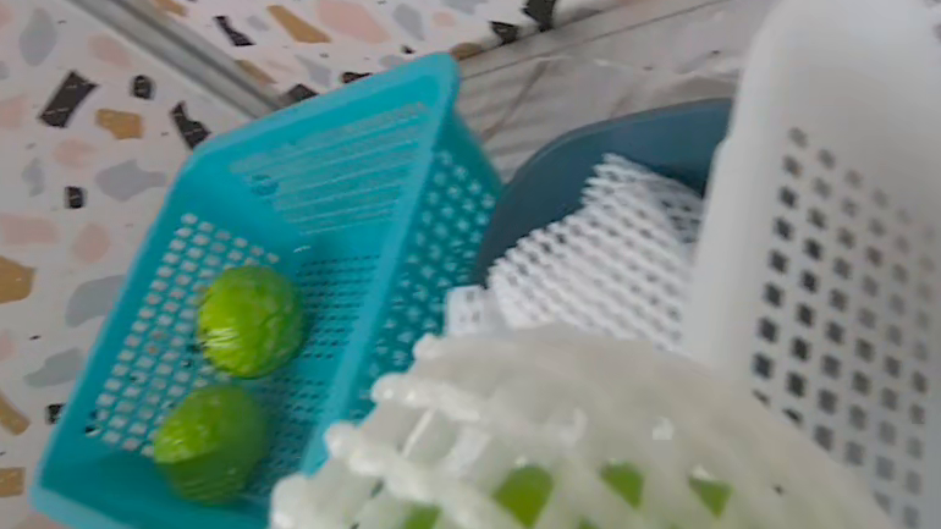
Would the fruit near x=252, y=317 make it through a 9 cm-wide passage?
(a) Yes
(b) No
a
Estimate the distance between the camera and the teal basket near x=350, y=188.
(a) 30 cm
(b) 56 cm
b
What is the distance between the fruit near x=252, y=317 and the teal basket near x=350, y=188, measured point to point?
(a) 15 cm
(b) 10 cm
b
